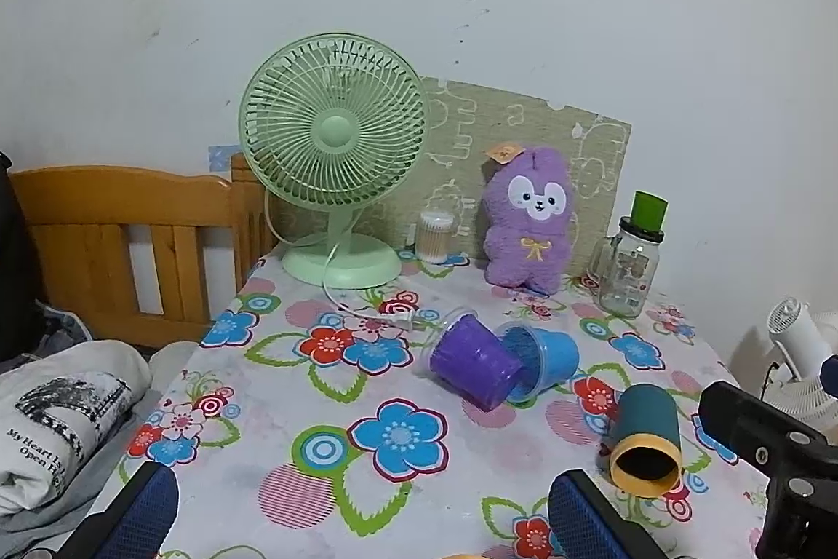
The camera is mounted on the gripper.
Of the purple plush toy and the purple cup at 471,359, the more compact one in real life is the purple cup.
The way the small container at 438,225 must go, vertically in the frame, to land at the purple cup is down.
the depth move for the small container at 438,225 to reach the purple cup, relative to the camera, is closer
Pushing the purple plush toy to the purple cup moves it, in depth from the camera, closer
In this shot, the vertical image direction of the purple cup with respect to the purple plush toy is down.
